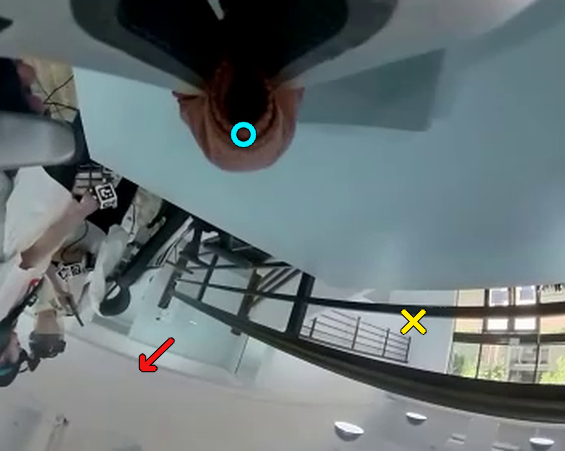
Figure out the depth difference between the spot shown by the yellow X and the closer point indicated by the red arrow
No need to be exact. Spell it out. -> three hundred fifty centimetres
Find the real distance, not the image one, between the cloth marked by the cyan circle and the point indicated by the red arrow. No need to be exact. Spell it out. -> four hundred thirty-seven centimetres
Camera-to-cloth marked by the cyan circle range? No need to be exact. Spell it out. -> seven centimetres
